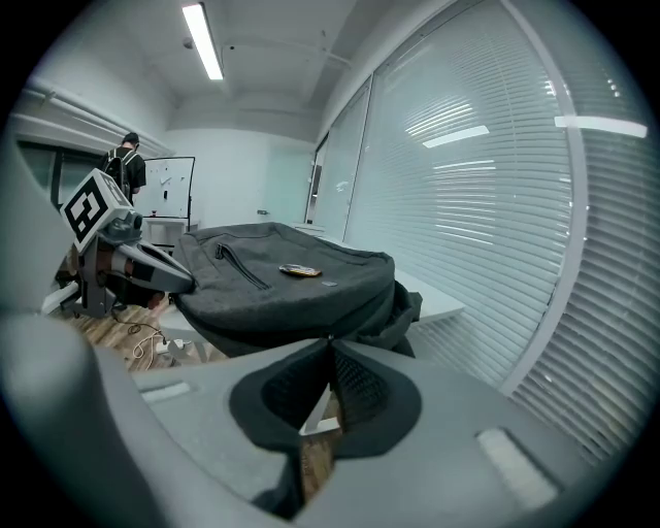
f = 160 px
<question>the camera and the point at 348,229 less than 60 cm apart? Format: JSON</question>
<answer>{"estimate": false}</answer>
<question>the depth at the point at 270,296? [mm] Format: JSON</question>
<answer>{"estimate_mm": 196}</answer>
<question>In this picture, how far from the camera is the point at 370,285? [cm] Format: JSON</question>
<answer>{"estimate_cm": 15.1}</answer>
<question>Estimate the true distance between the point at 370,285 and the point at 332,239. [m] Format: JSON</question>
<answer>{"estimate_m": 1.021}</answer>
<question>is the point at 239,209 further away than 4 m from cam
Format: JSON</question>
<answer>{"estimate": false}</answer>
